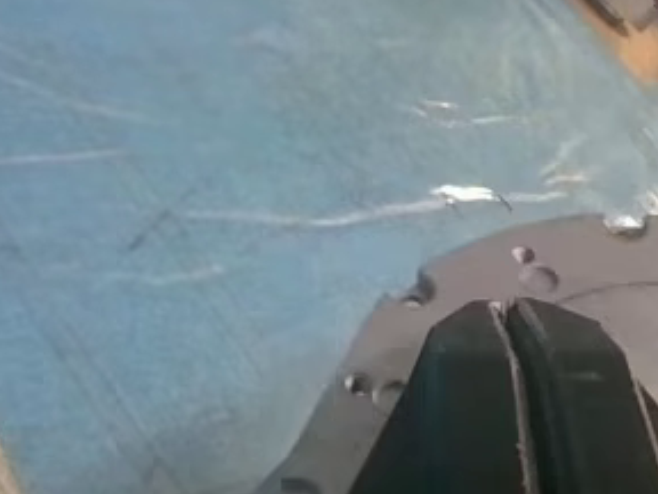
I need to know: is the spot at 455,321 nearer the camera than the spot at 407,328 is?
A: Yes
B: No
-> A
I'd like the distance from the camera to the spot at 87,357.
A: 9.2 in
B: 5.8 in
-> B
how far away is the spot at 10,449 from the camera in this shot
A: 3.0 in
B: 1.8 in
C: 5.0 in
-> C
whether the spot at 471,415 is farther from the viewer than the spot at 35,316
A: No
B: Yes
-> A
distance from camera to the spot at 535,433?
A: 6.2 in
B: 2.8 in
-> B
